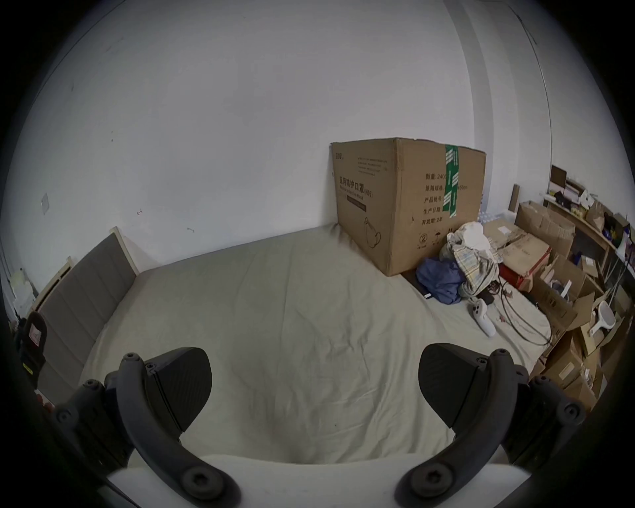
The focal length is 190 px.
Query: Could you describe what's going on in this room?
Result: A bed with a plain fitted cover stands against a pale wall, with a large carton resting on it. Crumpled fabric and a cable lie near the carton, and the right side of the room is cluttered with more boxes and assorted items. Two dark gripper fingers reach in from the bottom of the view.
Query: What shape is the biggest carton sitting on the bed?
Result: It is a boxy, rectangular block with flat sides.
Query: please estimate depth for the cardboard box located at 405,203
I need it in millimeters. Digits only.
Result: 554
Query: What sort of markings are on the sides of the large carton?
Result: Dark printed Chinese text and simple line graphics
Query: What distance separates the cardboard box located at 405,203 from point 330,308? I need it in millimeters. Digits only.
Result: 423
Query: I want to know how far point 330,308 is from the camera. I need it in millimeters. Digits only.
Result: 594
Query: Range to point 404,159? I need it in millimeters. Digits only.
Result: 478
